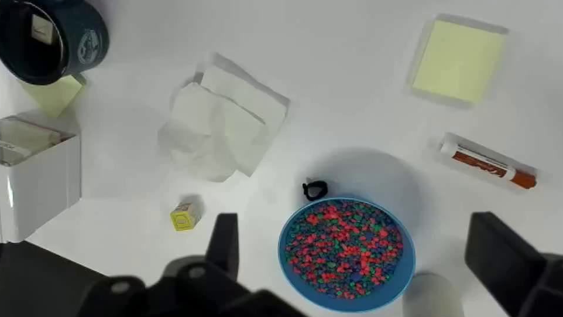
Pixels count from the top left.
Looking at the picture, what's the actual width of the white napkin @ (223, 123)?
Options: 212 millimeters | 151 millimeters | 420 millimeters | 299 millimeters
Answer:
151 millimeters
camera to the white napkin @ (223, 123) distance pls
Options: 592 millimeters | 136 millimeters | 222 millimeters | 362 millimeters
Answer:
592 millimeters
Depth estimate for the counter @ (330, 27), please.
Options: 124 millimeters | 1041 millimeters | 252 millimeters | 512 millimeters
Answer:
512 millimeters
